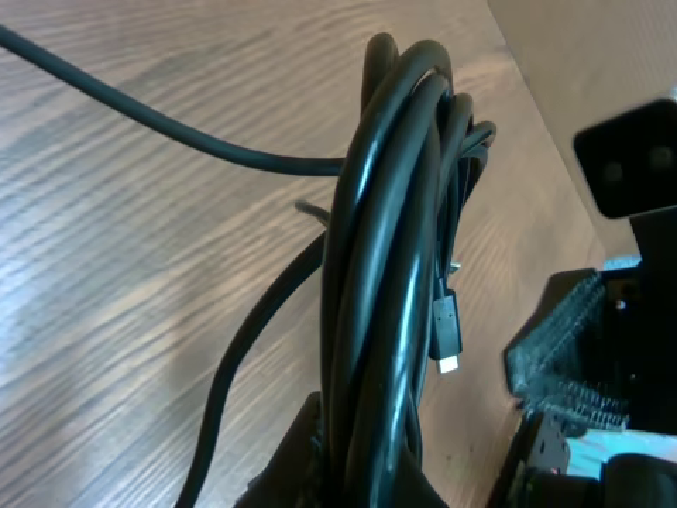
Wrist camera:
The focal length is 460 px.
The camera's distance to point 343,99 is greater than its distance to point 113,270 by 17.3 centimetres.
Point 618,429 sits 17.1 centimetres from the camera.
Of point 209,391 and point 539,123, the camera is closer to point 209,391.
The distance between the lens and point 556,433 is 51.3 centimetres.
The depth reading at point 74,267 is 25.8 centimetres.
